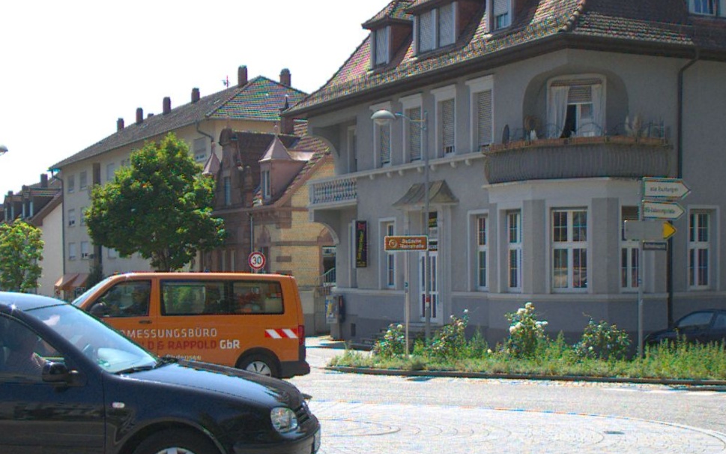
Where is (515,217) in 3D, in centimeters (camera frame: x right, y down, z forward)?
(426, -23, 3402)

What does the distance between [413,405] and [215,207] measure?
1658 inches

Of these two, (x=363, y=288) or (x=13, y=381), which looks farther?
(x=363, y=288)

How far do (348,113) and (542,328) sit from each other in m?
19.1

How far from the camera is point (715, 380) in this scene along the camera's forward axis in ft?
78.1

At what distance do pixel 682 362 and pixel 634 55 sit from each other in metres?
12.0

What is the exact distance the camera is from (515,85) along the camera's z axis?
34860mm

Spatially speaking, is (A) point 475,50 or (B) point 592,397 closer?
(B) point 592,397

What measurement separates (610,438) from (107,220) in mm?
44017

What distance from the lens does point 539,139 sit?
1288 inches

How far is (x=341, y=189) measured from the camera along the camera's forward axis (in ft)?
146

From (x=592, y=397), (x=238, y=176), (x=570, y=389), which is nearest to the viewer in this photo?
(x=592, y=397)

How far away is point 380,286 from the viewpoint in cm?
4182

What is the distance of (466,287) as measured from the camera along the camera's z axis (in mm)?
37092

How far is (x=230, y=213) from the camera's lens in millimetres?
57079

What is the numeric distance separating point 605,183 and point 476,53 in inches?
238

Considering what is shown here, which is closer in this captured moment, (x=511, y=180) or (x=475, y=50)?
(x=511, y=180)

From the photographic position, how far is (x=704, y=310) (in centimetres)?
3046

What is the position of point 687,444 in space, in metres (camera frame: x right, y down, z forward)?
(3.38, 2.16, 12.68)

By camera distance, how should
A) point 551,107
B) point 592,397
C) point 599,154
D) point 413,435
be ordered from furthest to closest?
point 551,107, point 599,154, point 592,397, point 413,435

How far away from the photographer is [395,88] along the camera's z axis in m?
39.6

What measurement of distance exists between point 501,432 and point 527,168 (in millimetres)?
19912

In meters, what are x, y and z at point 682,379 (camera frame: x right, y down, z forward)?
(6.24, 2.84, 23.77)
